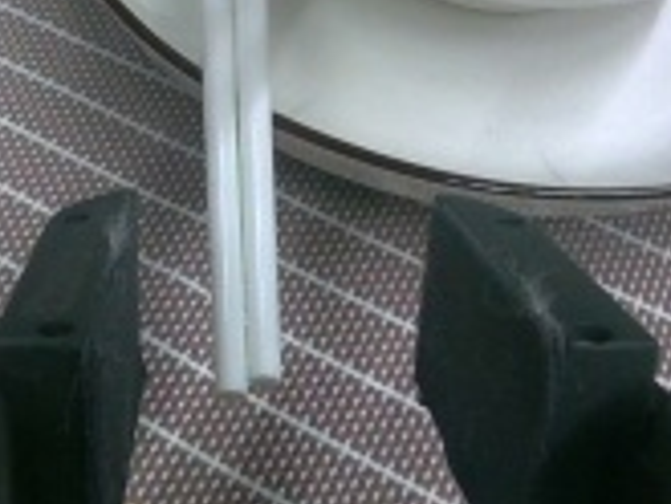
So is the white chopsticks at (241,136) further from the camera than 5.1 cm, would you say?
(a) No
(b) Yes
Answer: (b) Yes
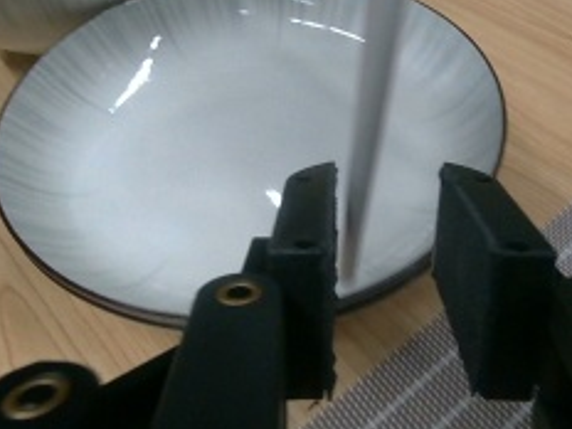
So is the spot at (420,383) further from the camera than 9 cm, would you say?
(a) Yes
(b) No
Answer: (a) Yes
